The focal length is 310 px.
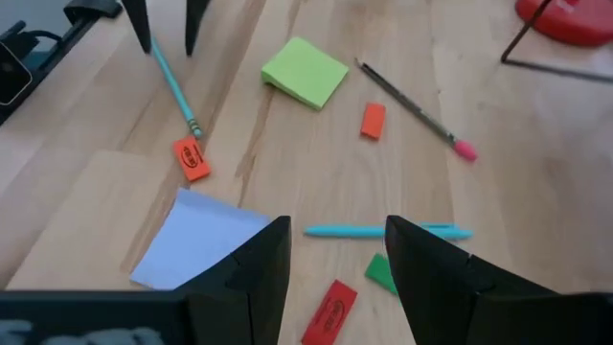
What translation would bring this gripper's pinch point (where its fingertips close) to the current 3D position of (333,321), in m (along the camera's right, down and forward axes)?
(0.008, 0.087, 0.111)

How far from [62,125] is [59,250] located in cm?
12.6

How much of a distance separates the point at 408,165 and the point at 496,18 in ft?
1.115

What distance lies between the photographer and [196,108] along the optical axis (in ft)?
1.030

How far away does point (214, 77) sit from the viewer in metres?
0.340

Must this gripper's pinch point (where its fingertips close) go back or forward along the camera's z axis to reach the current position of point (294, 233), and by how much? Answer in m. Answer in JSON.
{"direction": "forward", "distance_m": 0.146}

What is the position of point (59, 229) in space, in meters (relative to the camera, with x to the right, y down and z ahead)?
(-0.191, 0.043, 0.237)

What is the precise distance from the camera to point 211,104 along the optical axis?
0.319 metres

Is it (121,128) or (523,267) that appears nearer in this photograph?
(523,267)

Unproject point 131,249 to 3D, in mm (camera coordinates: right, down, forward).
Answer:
(-134, 58, 235)

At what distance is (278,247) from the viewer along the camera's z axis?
0.260 feet

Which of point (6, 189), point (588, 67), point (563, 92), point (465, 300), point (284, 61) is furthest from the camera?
point (588, 67)

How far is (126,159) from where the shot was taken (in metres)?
0.275

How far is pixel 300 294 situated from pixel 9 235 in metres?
0.223

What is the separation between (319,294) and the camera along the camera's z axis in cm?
23.2

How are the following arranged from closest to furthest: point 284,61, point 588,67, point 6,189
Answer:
point 6,189 < point 284,61 < point 588,67

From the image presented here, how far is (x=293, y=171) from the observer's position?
0.942 ft

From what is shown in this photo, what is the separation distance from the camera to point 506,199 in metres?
0.294

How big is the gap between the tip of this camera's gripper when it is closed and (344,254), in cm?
14.9

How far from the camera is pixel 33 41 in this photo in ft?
1.024

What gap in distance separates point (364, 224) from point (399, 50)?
256 mm

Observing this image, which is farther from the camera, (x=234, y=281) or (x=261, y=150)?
(x=261, y=150)

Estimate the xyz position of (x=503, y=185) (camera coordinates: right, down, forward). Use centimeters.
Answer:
(19.3, 1.2, 30.3)

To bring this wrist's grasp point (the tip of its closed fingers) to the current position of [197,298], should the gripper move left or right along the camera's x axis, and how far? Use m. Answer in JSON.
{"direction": "left", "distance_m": 0.024}

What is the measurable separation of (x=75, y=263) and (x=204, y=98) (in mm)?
185

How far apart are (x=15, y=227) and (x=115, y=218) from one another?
70mm

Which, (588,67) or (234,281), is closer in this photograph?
(234,281)
